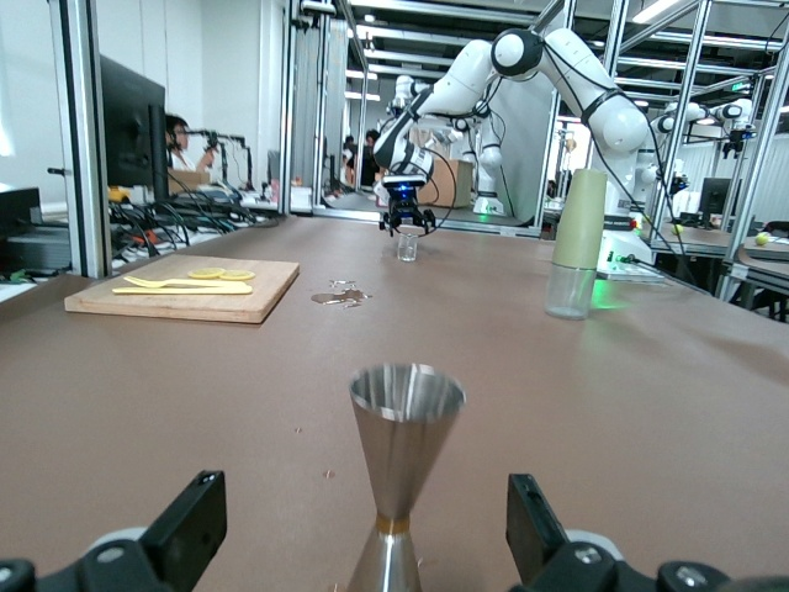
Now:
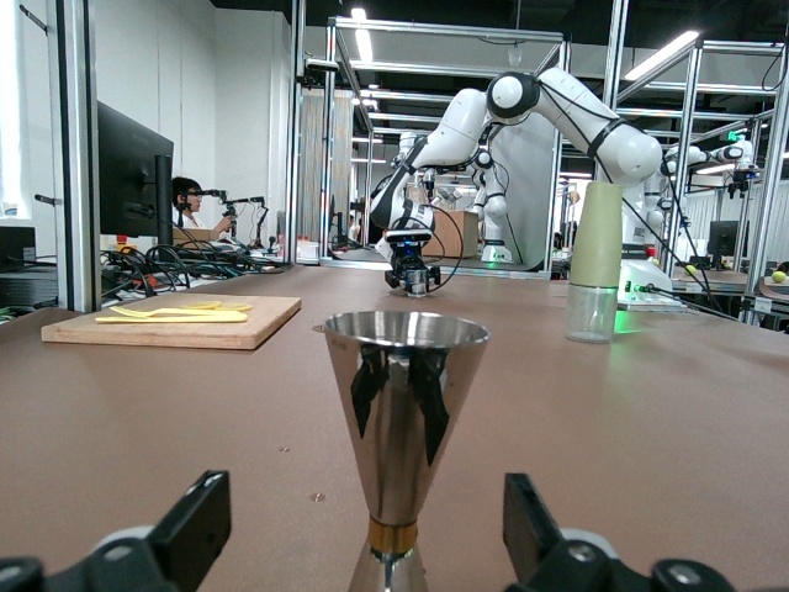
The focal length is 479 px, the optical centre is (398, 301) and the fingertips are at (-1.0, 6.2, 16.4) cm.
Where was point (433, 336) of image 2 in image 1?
[425, 400]
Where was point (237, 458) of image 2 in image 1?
[253, 438]
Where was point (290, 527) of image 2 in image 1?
[308, 499]
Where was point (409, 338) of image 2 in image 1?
[408, 404]
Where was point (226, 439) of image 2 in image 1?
[241, 419]
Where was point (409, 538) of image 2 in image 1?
[405, 525]
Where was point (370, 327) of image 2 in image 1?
[381, 390]
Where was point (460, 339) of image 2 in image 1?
[444, 406]
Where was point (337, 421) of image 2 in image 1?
[341, 402]
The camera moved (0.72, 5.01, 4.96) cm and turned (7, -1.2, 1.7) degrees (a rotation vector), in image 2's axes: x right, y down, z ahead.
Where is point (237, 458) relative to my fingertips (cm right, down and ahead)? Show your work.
Match in image 1: (253, 438)
Lens distortion: small
Corrected for the turn = (253, 438) rotated by (-7, 1.2, -1.7) degrees = (263, 507)
Shift in y = 507 − 458 = 49 px
Pixels from centre = 507 − 301 = 206 px
Depth = (focal length × move down − pixels from centre × move ahead) / shift = (479 × 5.01 − 206 × 4.96) / 49 = (2399.79 − 1021.76) / 49 = 1378.03 / 49 = 28.1 cm
Right of the camera = (x − centre x) × depth / focal length = (237 − 398) × 28.1 / 479 = -9.4 cm
Down from the camera = (y − centre y) × depth / focal length = (458 − 301) × 28.1 / 479 = 9.2 cm
Offset = (right, down, depth) − fingertips = (-9.4, 9.2, 28.1) − (-1.0, 6.2, 16.4) = (-8.4, 3.0, 11.7) cm
Is that point where the fingertips would close? no
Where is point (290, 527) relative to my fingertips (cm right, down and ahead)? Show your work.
Match in image 1: (308, 499)
Lens distortion: small
Corrected for the turn = (308, 499) rotated by (-7, 1.2, -1.7) degrees = (320, 573)
Shift in y = 573 − 527 = 46 px
Pixels from centre = 573 − 301 = 272 px
Depth = (focal length × move down − pixels from centre × move ahead) / shift = (479 × 5.01 − 272 × 4.96) / 46 = (2399.79 − 1349.12) / 46 = 1050.67 / 46 = 22.8 cm
Right of the camera = (x − centre x) × depth / focal length = (290 − 398) × 22.8 / 479 = -5.1 cm
Down from the camera = (y − centre y) × depth / focal length = (527 − 301) × 22.8 / 479 = 10.8 cm
Offset = (right, down, depth) − fingertips = (-5.1, 10.8, 22.8) − (-1.0, 6.2, 16.4) = (-4.1, 4.6, 6.4) cm
Is that point where the fingertips would close? no
